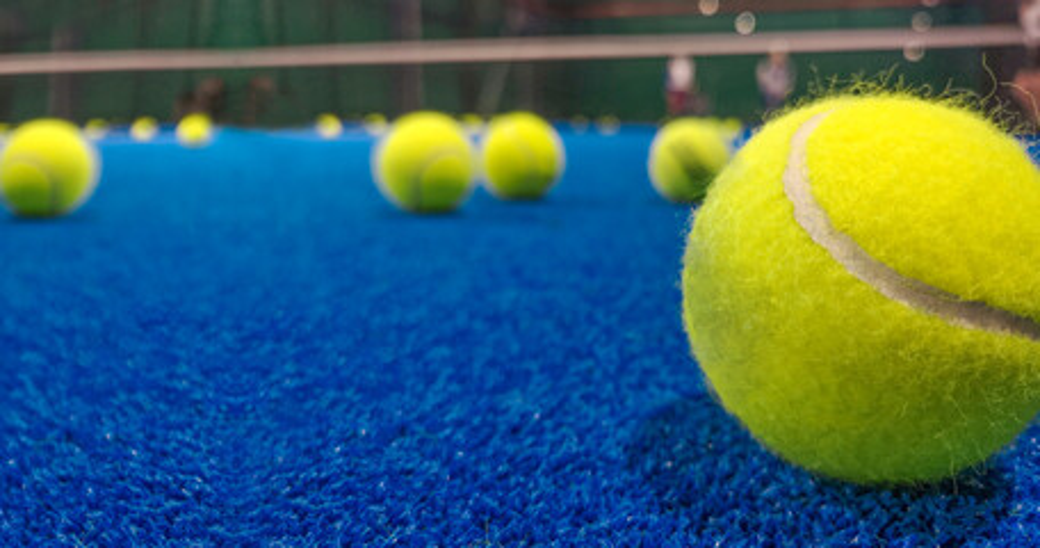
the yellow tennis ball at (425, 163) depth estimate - 0.802 m.
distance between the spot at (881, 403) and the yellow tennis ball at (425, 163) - 0.445 m.
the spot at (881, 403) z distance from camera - 0.410 m.
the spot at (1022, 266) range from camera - 0.405 m.
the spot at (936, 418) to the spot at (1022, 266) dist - 0.057 m.
